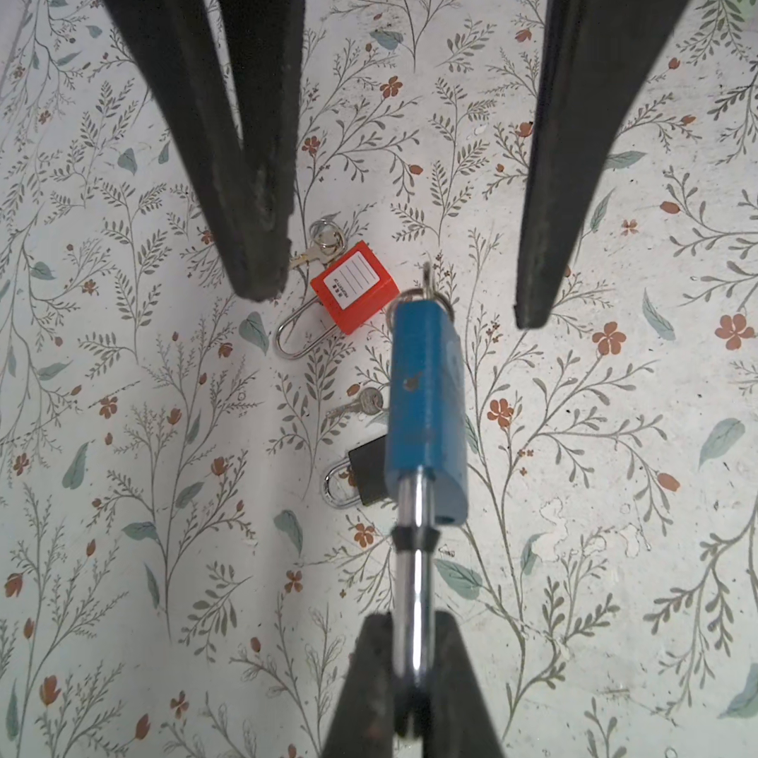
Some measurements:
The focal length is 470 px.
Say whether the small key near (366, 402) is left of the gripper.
yes
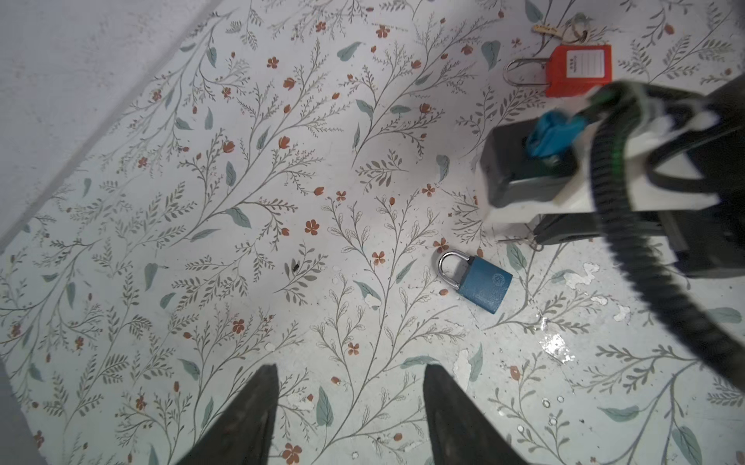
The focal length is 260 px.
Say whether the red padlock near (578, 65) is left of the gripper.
no
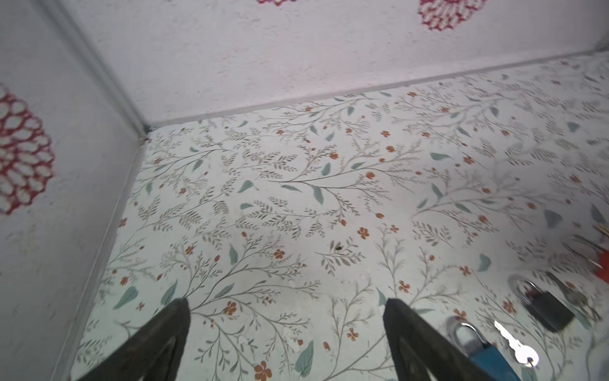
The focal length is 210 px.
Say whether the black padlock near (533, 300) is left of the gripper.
no
